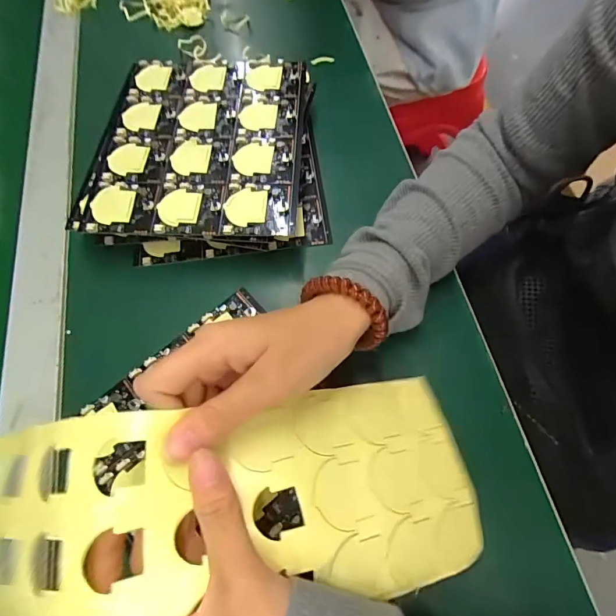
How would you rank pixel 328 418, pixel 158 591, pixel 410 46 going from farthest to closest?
1. pixel 410 46
2. pixel 328 418
3. pixel 158 591

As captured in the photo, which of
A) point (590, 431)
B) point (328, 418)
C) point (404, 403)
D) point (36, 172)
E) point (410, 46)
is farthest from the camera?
point (410, 46)

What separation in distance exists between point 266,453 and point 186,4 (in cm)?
50.6

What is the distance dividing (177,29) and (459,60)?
482mm

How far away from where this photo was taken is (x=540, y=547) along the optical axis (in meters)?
0.28

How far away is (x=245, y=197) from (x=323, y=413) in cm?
16.8

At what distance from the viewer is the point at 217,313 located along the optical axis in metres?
0.30

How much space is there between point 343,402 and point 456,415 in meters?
0.15

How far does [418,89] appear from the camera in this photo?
71.1 centimetres

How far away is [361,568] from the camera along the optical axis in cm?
19.0

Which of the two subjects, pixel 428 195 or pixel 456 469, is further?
pixel 428 195

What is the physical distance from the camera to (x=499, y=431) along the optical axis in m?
0.33

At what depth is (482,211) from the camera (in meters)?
0.28

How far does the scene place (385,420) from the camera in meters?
0.24

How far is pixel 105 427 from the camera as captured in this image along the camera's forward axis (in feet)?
0.57

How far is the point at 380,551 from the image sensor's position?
19.7 cm

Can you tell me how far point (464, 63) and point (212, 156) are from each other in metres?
0.59

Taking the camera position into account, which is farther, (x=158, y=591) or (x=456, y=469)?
(x=456, y=469)

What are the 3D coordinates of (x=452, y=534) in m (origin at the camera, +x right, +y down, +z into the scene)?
(0.079, 0.124, 0.219)

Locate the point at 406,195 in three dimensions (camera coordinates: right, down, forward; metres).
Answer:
(0.069, -0.079, 0.282)

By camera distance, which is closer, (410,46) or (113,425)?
(113,425)

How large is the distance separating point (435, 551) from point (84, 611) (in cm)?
16.5

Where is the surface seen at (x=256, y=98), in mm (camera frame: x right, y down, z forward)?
(-44, -178, 340)
